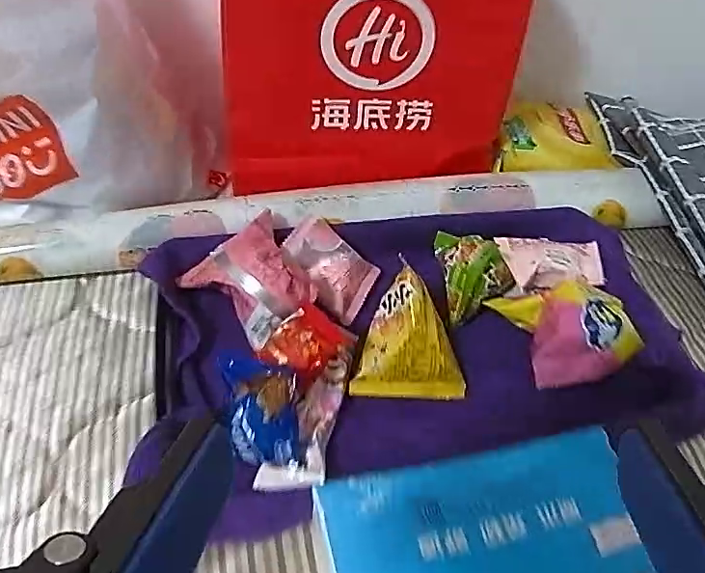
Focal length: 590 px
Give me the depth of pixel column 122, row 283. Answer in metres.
Looks like 0.432 m.
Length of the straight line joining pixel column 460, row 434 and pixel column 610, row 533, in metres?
Just about 0.121 m.
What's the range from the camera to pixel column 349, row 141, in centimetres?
Estimated at 46.8 cm.
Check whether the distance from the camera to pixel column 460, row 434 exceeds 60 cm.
No
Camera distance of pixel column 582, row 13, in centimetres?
52.1 cm or so.
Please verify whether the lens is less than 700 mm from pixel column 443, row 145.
Yes
